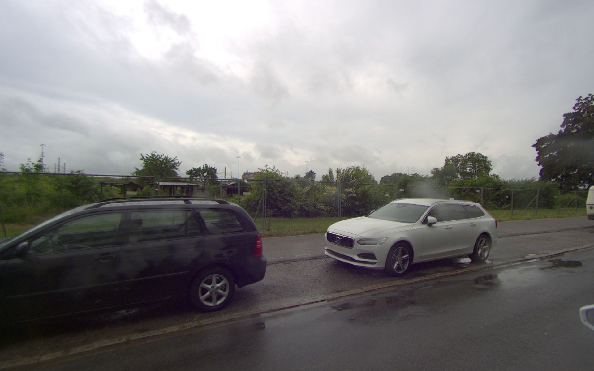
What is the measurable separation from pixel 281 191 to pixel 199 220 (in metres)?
15.0

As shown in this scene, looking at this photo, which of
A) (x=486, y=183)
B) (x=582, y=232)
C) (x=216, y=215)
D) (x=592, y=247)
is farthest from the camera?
(x=486, y=183)

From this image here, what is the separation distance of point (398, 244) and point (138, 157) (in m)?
70.4

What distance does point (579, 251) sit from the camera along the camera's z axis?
8.46 meters

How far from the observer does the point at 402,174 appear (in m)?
28.8

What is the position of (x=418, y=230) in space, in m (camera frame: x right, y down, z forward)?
(2.47, 0.85, 6.34)

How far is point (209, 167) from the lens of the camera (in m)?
40.6

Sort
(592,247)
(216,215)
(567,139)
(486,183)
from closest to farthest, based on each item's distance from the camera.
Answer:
(216,215) → (592,247) → (486,183) → (567,139)

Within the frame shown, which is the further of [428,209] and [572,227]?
[572,227]

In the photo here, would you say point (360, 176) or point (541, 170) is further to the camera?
point (541, 170)

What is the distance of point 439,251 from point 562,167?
57.5 metres

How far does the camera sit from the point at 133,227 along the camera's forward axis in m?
4.17

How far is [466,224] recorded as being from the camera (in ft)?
23.6

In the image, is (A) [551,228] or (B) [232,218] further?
(A) [551,228]

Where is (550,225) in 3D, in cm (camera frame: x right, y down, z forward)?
(1165, 169, 1414)

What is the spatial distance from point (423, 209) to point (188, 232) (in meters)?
4.94

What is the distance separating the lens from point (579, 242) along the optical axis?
32.2ft

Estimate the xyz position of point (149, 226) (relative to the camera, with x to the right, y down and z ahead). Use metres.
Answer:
(-2.27, 0.57, 4.62)

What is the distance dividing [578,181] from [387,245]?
7115 centimetres

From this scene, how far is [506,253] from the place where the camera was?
8032mm

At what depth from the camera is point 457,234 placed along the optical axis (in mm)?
6970

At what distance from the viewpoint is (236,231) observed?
4377 millimetres

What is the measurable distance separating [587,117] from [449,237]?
59.2 m
